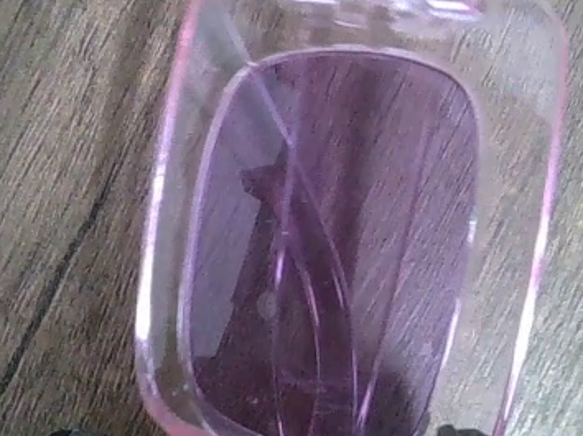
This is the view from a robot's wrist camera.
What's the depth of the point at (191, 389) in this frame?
3.8 inches.

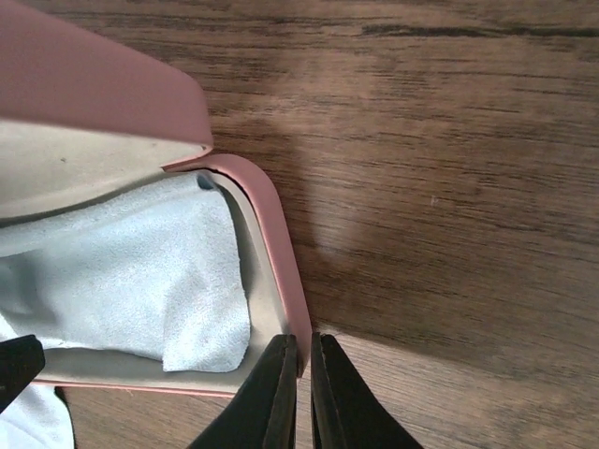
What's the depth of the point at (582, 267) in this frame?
3.1 inches.

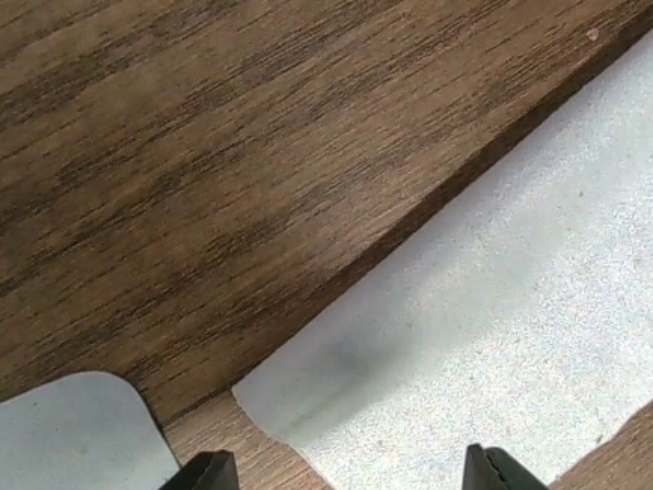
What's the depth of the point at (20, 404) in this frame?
4.2 inches.

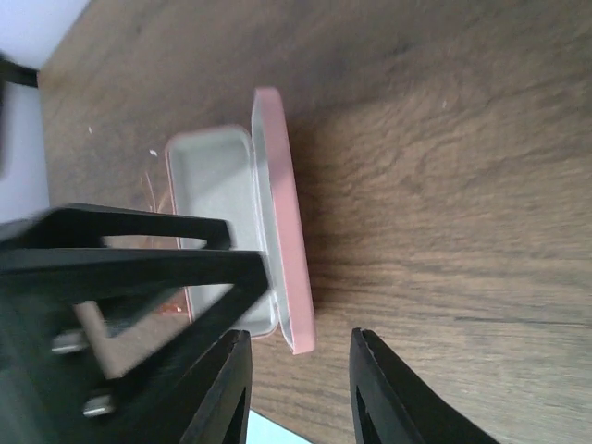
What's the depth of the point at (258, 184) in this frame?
11.2 inches.

